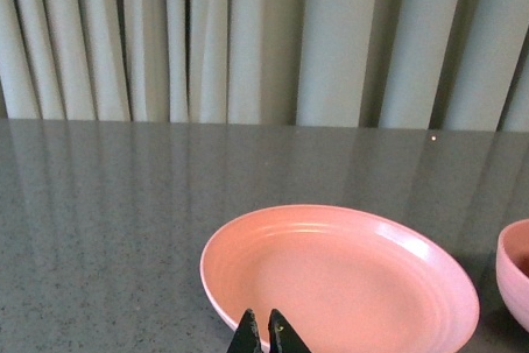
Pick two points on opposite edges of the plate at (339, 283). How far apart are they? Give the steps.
True size ≈ 18.8 cm
Opposite edges: (204, 248), (472, 335)
Apparent size = √((472 − 204)² + (335 − 248)²) = 282 px
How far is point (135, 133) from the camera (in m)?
0.682
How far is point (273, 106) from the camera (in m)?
0.727
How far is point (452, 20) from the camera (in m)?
0.646
